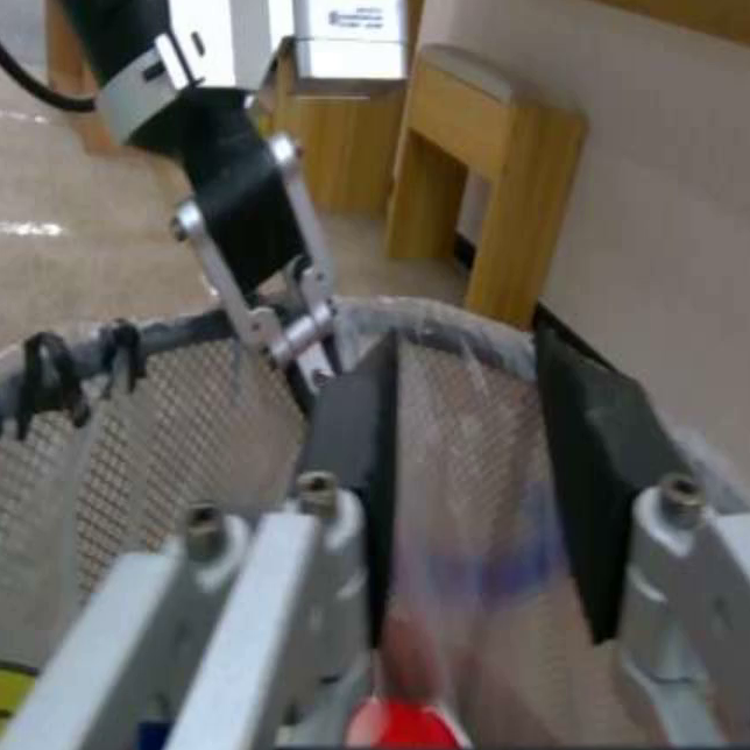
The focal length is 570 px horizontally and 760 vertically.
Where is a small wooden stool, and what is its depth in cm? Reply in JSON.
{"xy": [474, 118], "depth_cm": 115.8}
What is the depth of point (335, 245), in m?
1.429
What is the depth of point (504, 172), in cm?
112.6
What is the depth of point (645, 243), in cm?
109.1
